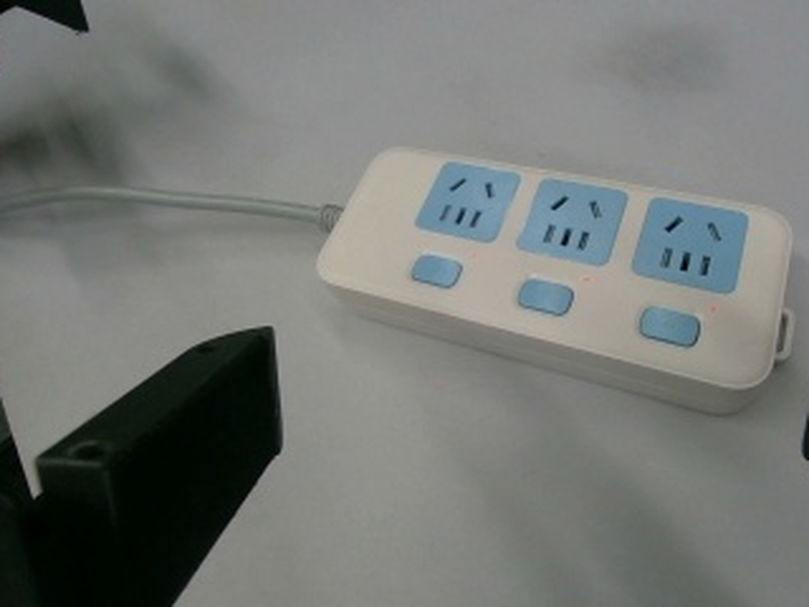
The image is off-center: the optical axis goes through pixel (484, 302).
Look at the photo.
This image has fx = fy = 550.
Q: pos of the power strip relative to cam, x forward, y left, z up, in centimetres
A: 18.7, -4.3, 0.7
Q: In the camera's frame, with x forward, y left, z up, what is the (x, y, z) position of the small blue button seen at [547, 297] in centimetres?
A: 18.9, -2.2, 0.2
